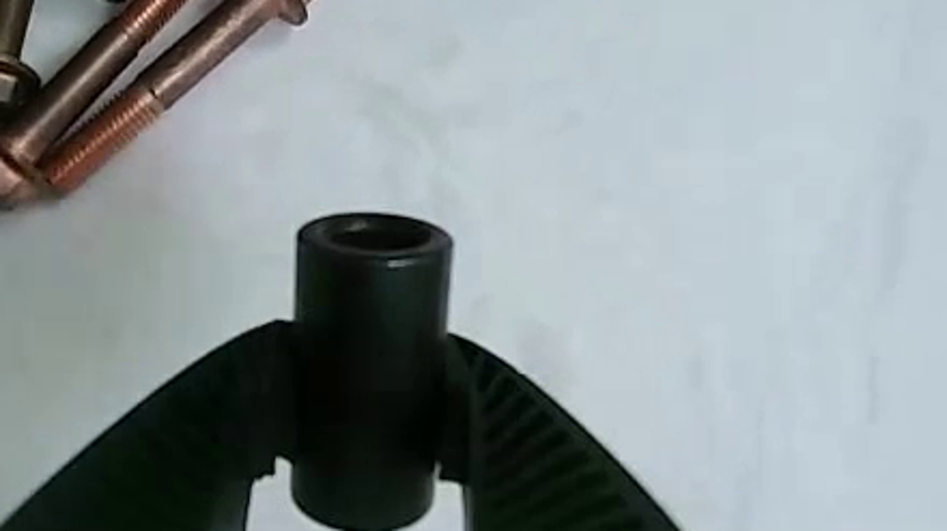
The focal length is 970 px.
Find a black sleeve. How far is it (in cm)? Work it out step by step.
Location: (373, 351)
Edges: (298, 369), (448, 378)
Apparent size = sqrt((448 - 298)**2 + (378 - 369)**2) = 150 px
True size ~ 2.0 cm
Distance from the camera = focal length * true size / apparent size = 970 * 2.0 / 150 = 12.9 cm
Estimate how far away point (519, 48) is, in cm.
23.4
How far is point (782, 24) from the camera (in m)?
0.247
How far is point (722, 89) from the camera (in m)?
0.240
